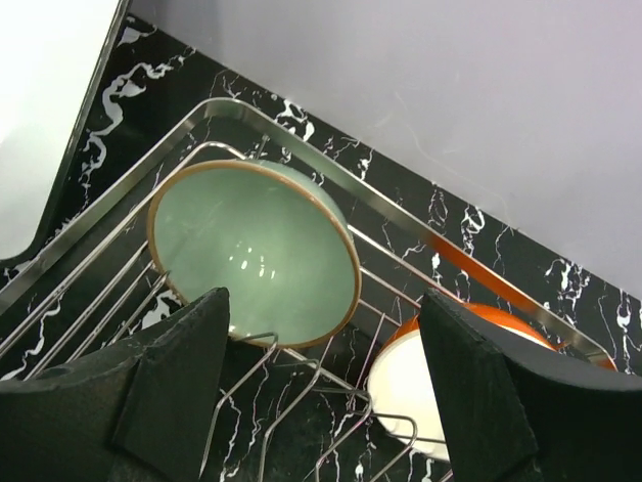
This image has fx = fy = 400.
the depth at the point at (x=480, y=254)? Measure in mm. 408 millimeters
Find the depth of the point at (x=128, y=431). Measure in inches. 2.9 inches
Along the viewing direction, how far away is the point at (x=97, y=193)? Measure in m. 0.289 meters
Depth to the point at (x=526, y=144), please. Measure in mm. 352 millimeters
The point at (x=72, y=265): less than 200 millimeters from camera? no
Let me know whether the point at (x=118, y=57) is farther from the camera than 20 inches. no
